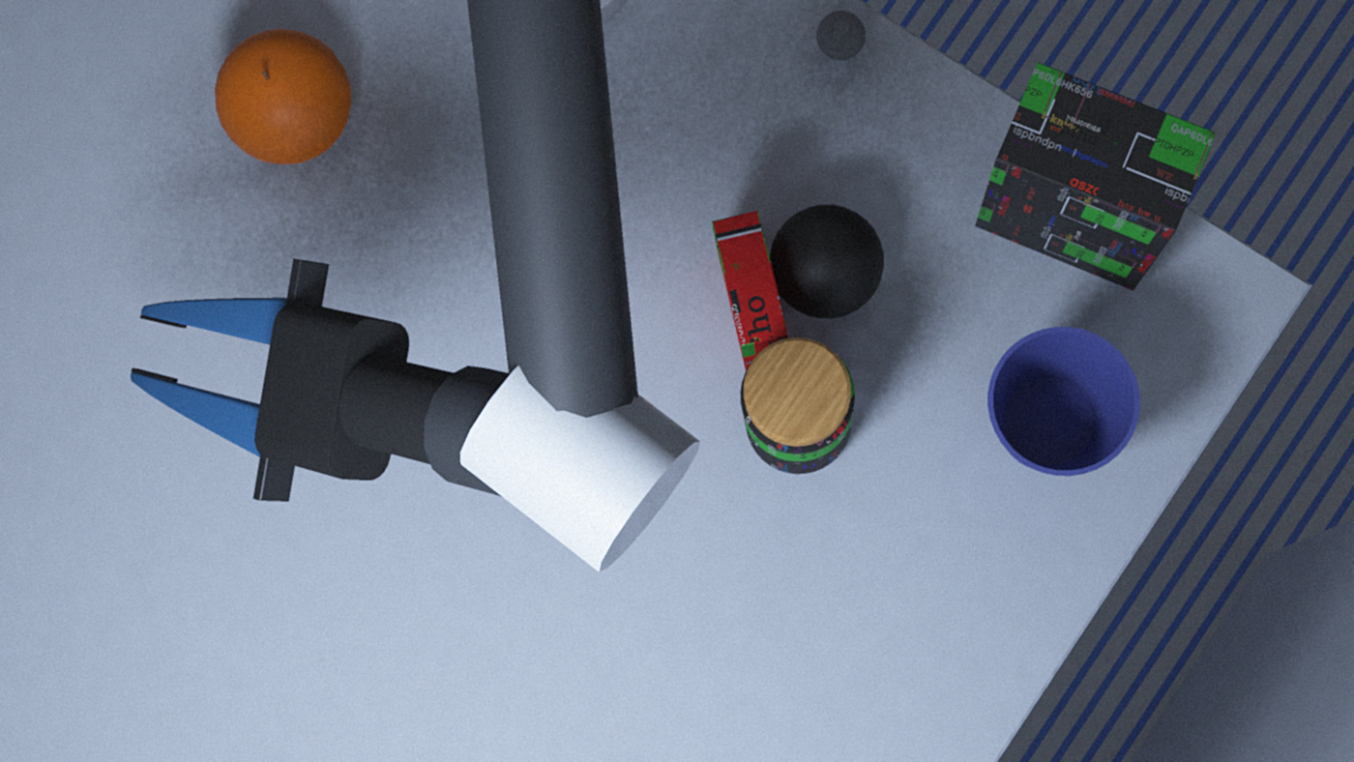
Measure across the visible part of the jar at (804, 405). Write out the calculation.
Real size ~ 6.0 cm
Endpoints: (741, 405), (853, 405)
Size in the image = 853 - 741 = 112 px
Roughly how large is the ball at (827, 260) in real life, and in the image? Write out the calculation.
Real size ~ 6.5 cm
Endpoints: (815, 206), (841, 316)
Size in the image = sqrt((841 - 815)**2 + (316 - 206)**2) = 113 px
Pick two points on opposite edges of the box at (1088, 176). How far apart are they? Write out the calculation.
Real size ~ 10.0 cm
Endpoints: (1003, 142), (1182, 214)
Size in the image = sqrt((1182 - 1003)**2 + (214 - 142)**2) = 193 px
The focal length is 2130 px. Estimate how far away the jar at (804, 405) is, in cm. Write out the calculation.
Depth = focal length * real size / size in the image = 2130 * 6.0 / 112 = 114.1 cm
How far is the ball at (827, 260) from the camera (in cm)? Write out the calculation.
Depth = focal length * real size / size in the image = 2130 * 6.5 / 113 = 122.5 cm
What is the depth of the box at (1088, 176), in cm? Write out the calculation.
Depth = focal length * real size / size in the image = 2130 * 10.0 / 193 = 110.4 cm
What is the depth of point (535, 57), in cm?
87.6
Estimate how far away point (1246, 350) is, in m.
1.250
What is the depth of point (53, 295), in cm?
130.1
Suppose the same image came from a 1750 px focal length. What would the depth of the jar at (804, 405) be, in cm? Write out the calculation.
Depth = focal length * real size / size in the image = 1750 * 6.0 / 112 = 93.8 cm
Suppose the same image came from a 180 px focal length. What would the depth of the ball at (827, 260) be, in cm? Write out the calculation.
Depth = focal length * real size / size in the image = 180 * 6.5 / 113 = 10.4 cm
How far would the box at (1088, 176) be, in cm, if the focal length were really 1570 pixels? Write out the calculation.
Depth = focal length * real size / size in the image = 1570 * 10.0 / 193 = 81.3 cm
